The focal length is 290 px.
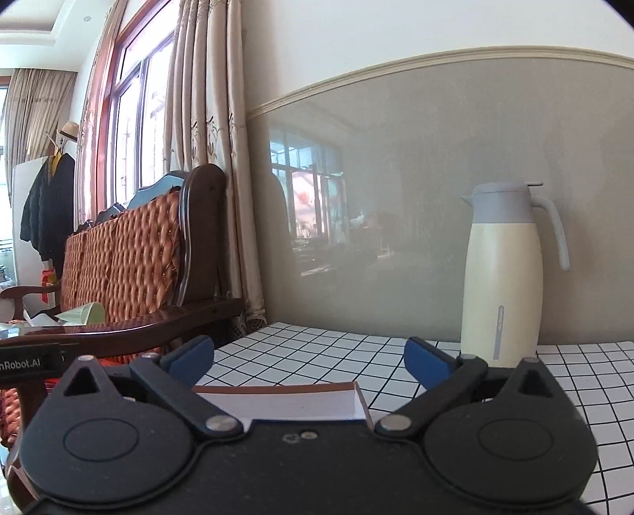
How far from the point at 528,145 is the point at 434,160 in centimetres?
19.0

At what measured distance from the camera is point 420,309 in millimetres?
542

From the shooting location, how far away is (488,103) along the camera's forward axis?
0.41m

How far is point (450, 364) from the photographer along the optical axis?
0.299 ft

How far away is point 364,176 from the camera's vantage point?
1.875ft

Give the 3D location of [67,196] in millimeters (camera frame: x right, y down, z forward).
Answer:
(-1741, -524, 1548)

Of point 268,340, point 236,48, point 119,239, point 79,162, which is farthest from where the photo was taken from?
point 79,162

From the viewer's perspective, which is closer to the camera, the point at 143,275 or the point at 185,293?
the point at 185,293

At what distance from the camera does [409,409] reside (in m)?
0.06

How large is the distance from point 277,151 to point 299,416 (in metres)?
0.59

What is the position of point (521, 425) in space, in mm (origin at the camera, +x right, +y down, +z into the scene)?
(47, 35, 47)

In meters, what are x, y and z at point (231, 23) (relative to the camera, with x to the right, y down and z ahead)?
(-0.233, -0.730, 0.627)

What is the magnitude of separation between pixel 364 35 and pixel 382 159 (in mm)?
327

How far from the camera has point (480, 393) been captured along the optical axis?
0.07m

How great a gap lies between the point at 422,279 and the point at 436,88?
0.38 meters

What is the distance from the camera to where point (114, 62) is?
1.46m

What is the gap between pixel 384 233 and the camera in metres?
0.57

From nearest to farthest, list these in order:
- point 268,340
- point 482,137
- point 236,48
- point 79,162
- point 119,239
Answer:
point 482,137 → point 268,340 → point 236,48 → point 119,239 → point 79,162

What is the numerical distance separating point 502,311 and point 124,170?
6.947ft

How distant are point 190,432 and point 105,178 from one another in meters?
2.15

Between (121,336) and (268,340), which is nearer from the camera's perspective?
(121,336)

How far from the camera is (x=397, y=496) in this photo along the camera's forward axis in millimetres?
37

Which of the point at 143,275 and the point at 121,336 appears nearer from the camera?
the point at 121,336
